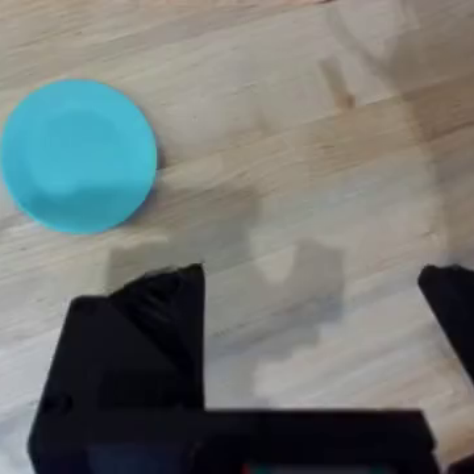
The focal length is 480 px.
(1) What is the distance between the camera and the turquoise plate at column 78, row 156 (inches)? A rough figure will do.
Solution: 14
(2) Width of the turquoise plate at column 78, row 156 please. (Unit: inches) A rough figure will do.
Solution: 5
